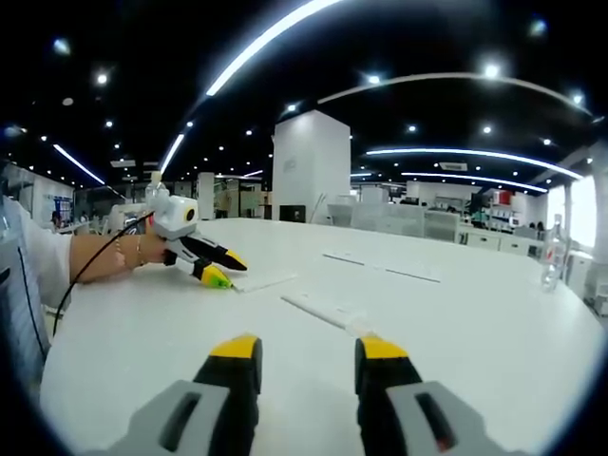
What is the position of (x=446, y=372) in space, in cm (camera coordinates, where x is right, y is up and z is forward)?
(12.1, -11.2, 11.4)

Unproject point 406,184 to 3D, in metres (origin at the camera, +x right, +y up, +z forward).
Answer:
(2.919, 1.717, 5.134)

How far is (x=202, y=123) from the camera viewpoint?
3.175 metres

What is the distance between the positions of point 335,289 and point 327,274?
7.0cm

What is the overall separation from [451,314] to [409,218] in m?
0.978

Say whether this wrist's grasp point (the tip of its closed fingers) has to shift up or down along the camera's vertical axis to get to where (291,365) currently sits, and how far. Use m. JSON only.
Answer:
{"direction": "down", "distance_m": 0.048}

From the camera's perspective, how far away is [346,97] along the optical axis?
259.7 centimetres

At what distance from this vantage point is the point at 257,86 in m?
2.313

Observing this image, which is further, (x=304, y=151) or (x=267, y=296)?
(x=304, y=151)

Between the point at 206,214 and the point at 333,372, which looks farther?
the point at 206,214

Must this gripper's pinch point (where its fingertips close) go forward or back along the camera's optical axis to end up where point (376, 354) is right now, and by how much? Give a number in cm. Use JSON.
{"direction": "back", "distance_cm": 4.4}

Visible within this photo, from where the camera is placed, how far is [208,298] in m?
0.258

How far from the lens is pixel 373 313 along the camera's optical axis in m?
0.230

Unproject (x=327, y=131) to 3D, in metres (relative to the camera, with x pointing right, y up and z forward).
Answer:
(0.354, 1.851, 2.922)

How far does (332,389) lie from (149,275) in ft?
1.288

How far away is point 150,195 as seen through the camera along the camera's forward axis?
0.381m

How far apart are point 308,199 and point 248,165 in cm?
301.7

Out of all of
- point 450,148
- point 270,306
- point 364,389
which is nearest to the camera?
point 364,389

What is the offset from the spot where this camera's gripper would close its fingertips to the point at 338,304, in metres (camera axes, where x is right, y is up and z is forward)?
(0.033, -0.027, 0.131)

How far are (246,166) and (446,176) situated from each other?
232.14 inches

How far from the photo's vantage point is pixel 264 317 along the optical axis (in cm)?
22.3

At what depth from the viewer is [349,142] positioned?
130.84 inches

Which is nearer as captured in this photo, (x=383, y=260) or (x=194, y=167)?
(x=383, y=260)

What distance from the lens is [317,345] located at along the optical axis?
175 mm

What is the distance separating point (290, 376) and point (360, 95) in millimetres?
3546

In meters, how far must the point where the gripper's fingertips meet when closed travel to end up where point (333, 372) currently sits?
0.053

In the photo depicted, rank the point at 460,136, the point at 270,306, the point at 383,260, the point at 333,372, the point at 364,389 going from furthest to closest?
the point at 460,136 → the point at 383,260 → the point at 270,306 → the point at 333,372 → the point at 364,389
